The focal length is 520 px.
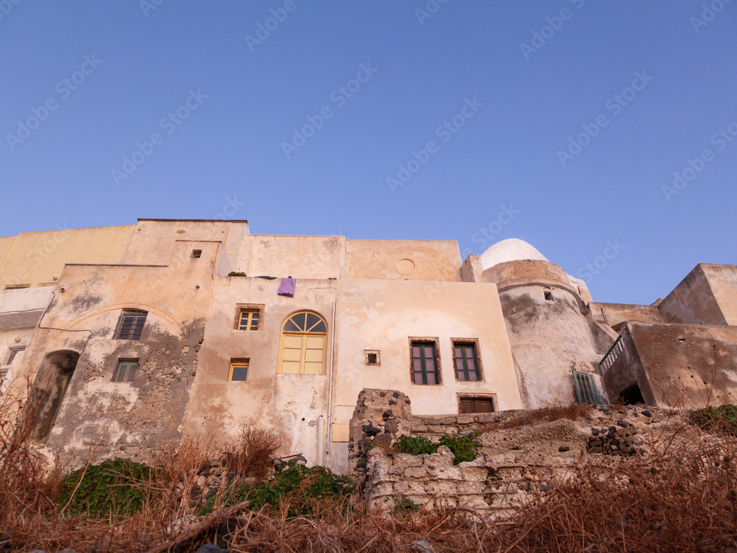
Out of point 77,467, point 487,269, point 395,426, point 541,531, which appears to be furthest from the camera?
point 487,269

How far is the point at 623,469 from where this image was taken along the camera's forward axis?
269 inches

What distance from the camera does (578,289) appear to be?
2589cm

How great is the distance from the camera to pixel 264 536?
6.39m

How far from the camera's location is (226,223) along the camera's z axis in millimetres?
25859

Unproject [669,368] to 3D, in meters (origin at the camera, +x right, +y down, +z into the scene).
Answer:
(8.64, 2.65, 14.70)

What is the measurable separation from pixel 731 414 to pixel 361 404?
8673 millimetres

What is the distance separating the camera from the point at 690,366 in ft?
48.6

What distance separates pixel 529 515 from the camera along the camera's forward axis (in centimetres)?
641

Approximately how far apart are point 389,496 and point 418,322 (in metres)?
10.1

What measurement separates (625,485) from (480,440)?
12.0 feet

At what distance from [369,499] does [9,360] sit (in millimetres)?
18021

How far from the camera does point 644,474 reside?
713 centimetres

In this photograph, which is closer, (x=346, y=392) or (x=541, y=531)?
(x=541, y=531)

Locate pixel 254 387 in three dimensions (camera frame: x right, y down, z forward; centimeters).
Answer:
(-369, 361, 1686)

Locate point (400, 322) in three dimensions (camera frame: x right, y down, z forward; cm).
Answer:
(116, 167, 1850)

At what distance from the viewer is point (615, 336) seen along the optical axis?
23.4 m

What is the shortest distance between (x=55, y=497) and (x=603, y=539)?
11952mm

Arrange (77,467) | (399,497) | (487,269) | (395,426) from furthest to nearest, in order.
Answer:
(487,269) → (77,467) → (395,426) → (399,497)

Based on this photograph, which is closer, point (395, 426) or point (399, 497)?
point (399, 497)

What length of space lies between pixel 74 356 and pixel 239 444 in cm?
741

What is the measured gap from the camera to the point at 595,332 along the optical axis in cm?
2393

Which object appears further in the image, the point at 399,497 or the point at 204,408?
the point at 204,408
